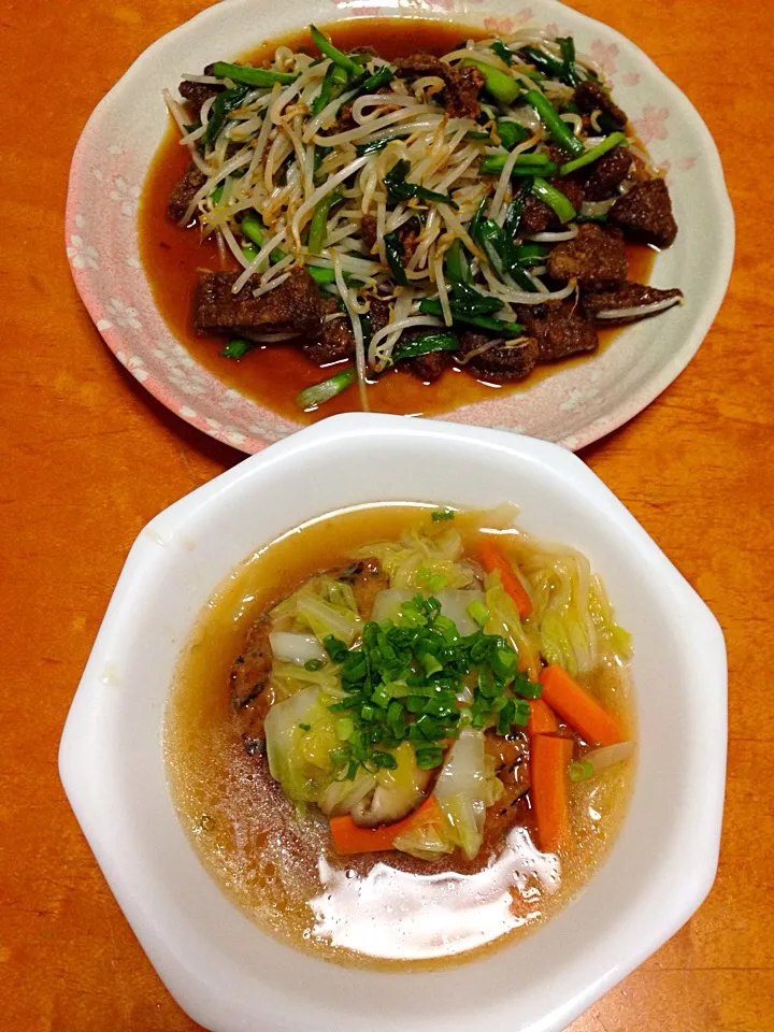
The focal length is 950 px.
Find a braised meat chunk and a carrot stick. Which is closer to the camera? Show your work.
Braised meat chunk: at (258, 310), depth ≈ 35.7 cm
Carrot stick: at (550, 789), depth ≈ 26.9 cm
Depths: 26.9 < 35.7
Answer: carrot stick
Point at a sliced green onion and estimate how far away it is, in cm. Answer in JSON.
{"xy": [471, 318], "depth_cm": 36.4}
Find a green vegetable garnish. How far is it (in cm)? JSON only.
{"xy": [421, 687], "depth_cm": 24.7}
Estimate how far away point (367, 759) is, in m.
0.251
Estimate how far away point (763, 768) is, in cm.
31.1
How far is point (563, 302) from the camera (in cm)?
37.2
